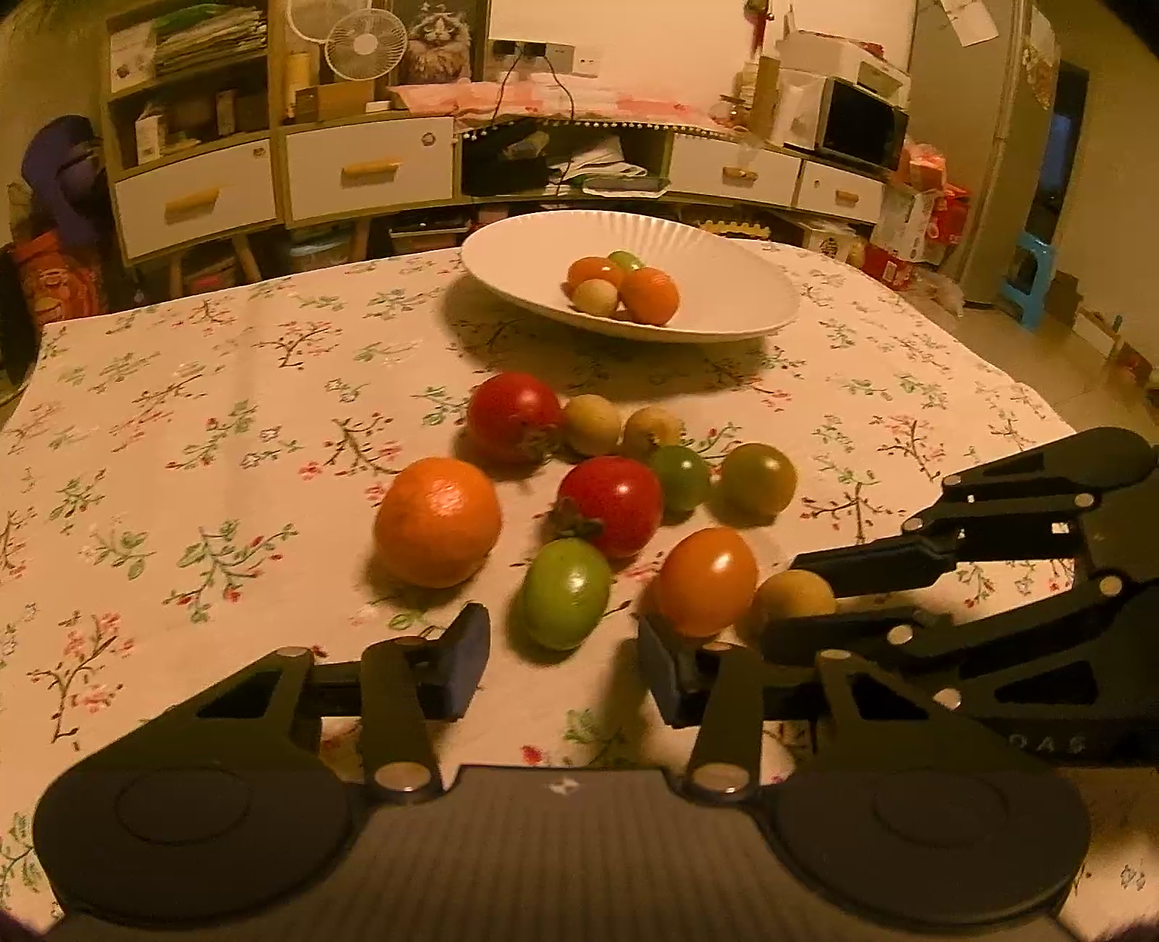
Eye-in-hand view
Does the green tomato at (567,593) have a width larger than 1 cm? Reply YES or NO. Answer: YES
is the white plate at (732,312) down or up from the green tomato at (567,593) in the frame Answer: up
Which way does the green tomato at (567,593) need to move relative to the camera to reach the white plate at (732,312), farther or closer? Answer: farther
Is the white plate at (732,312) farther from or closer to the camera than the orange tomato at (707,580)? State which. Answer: farther
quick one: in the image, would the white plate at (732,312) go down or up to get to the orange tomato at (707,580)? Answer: down
